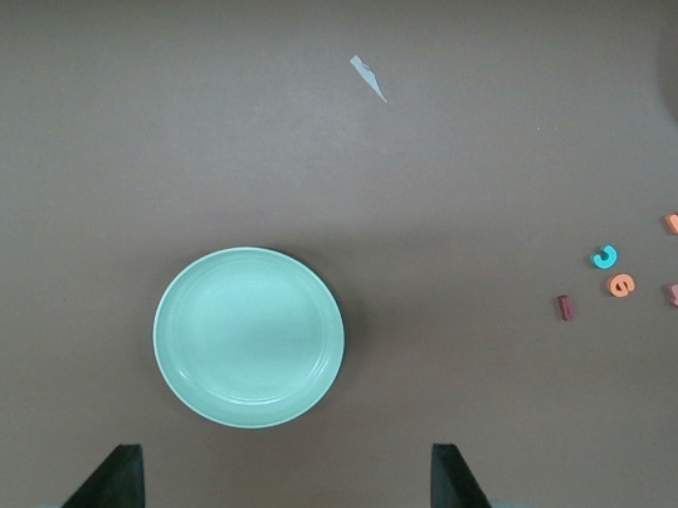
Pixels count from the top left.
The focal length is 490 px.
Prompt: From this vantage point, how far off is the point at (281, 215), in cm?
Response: 50.7cm

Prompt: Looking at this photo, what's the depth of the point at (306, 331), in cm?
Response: 51.9cm

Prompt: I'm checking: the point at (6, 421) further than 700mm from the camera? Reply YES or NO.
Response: NO

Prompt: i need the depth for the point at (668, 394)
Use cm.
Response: 56.7cm

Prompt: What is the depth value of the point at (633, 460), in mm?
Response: 577mm

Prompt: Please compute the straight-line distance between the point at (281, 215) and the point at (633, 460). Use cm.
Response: 50.3cm

